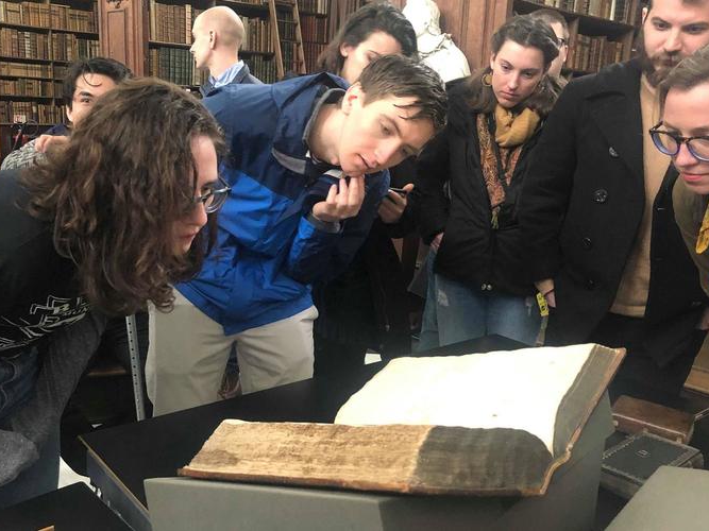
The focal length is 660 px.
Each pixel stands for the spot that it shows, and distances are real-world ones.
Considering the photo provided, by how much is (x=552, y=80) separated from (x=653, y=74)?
16.2 inches

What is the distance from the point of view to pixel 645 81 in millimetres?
1590

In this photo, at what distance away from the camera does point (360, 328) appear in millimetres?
1988

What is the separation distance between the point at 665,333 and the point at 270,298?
88 cm

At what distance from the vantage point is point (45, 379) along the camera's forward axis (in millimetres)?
1086

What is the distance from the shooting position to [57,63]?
6.95 m

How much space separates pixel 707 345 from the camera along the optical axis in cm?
304

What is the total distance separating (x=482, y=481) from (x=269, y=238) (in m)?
1.05

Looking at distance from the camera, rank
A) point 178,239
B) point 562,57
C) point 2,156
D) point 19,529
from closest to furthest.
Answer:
point 19,529 → point 178,239 → point 562,57 → point 2,156

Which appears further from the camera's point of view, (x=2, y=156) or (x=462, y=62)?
(x=2, y=156)

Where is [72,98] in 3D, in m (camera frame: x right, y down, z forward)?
(-0.98, -0.58, 2.27)

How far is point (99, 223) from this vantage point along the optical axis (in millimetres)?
837

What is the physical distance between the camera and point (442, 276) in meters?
1.96

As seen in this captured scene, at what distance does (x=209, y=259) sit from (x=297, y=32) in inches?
194

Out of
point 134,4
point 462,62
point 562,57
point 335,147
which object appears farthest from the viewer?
point 134,4

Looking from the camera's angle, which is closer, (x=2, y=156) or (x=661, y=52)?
(x=661, y=52)

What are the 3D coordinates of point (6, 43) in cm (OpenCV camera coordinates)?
(-356, -228, 666)

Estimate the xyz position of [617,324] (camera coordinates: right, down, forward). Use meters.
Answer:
(0.63, 0.14, 1.63)

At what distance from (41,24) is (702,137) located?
23.3ft

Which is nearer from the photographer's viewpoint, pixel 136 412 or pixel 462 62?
pixel 136 412

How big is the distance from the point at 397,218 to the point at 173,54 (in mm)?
4259

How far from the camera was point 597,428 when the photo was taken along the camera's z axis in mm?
614

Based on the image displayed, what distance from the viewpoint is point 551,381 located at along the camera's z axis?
0.63 m
